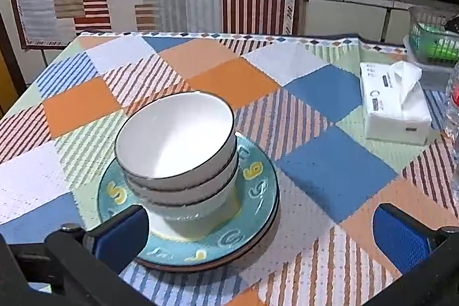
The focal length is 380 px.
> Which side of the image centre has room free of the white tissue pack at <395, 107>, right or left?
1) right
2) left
2
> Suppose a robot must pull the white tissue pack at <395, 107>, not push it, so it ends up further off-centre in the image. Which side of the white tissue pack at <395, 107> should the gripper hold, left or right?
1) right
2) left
1
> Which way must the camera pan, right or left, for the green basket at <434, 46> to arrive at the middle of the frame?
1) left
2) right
2
